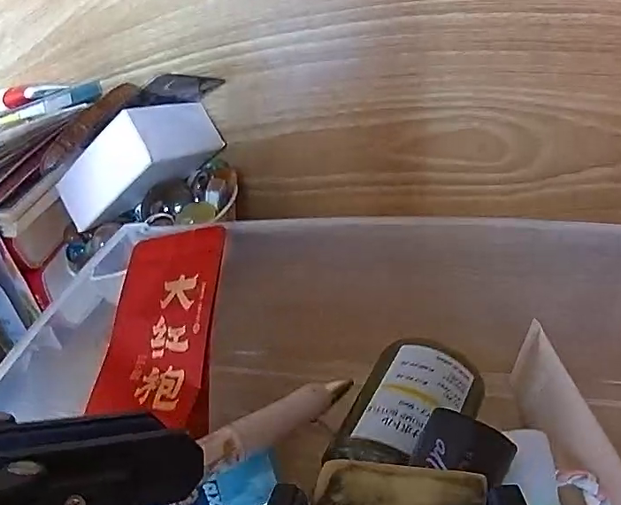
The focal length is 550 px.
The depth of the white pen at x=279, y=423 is 17.3 centimeters.
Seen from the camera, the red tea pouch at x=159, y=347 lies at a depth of 21.0 centimeters.
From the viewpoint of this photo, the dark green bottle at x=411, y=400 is 16.2 centimeters away.
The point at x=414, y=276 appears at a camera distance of 20.2 centimeters.
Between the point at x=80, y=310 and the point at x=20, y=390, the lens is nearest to the point at x=20, y=390.
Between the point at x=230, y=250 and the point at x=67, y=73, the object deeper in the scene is the point at x=67, y=73.
